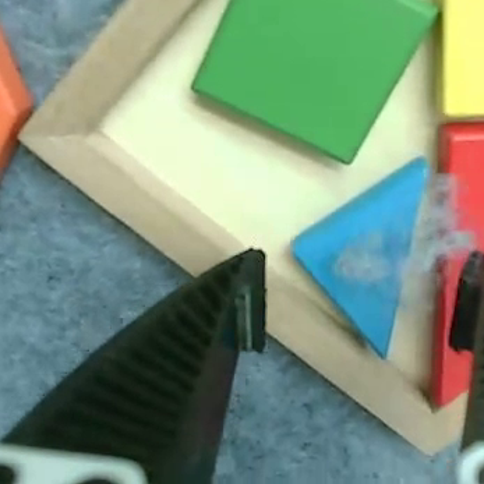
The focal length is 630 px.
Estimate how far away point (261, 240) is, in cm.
14.2
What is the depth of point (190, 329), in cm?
10.3
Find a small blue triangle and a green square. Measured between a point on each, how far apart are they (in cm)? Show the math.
Small blue triangle: pixel (353, 251), depth ≈ 12.7 cm
Green square: pixel (315, 39), depth ≈ 11.8 cm
Offset across the image ≈ 4.2 cm
Depth offset = 12.7 - 11.8 = 0.9 cm
Straight-line distance = √(offset across the image² + depth offset²) = √(4.2² + 0.9²) = 4.3 cm
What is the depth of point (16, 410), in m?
0.162
